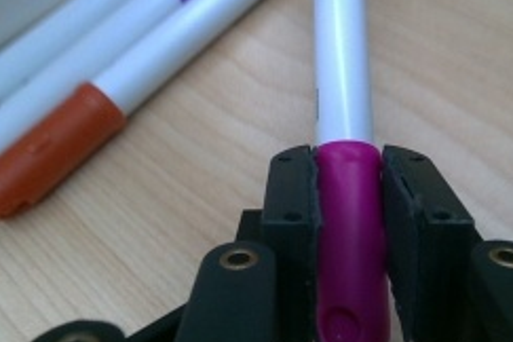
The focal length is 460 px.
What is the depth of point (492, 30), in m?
0.164
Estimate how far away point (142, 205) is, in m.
0.136
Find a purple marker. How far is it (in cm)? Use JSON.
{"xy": [3, 125], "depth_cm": 13.3}
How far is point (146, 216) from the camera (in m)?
0.134
